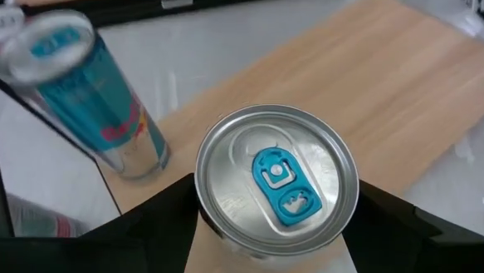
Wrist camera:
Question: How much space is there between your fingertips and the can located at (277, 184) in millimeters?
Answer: 23

